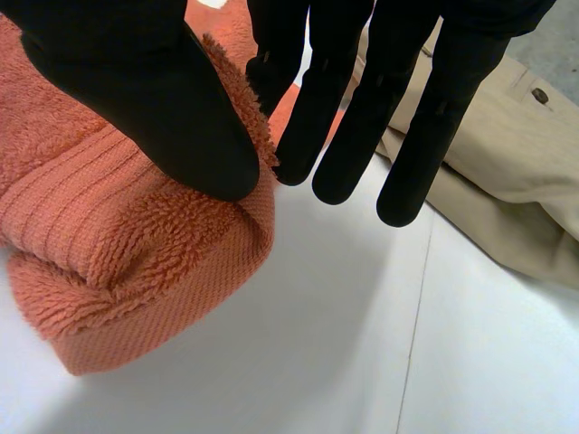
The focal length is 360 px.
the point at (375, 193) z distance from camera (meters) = 0.232
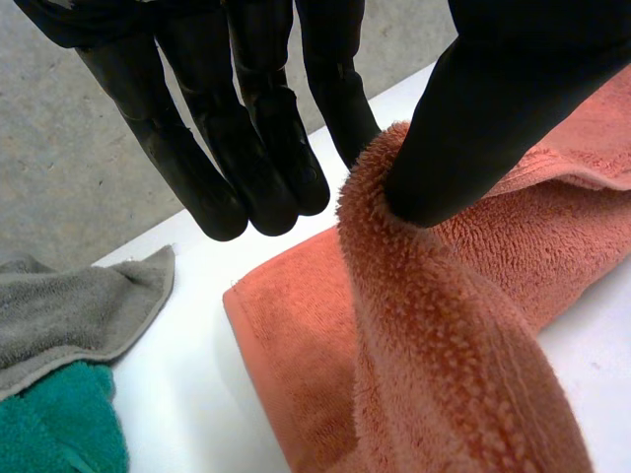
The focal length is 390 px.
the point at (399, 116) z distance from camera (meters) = 0.648
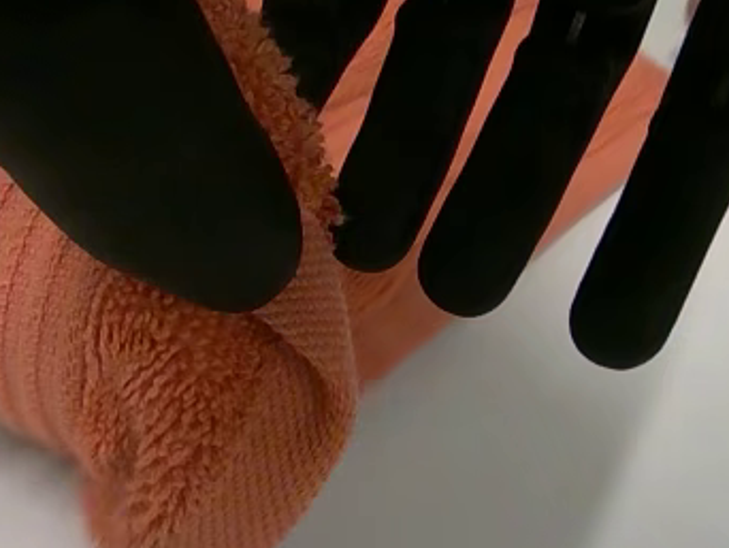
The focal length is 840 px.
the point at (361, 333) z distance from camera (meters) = 0.203
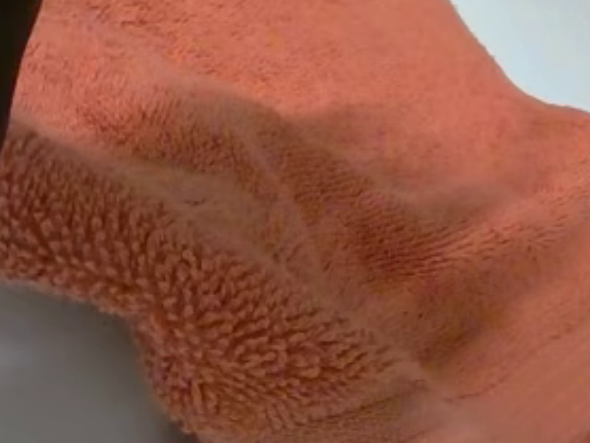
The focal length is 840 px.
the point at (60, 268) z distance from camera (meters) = 0.129
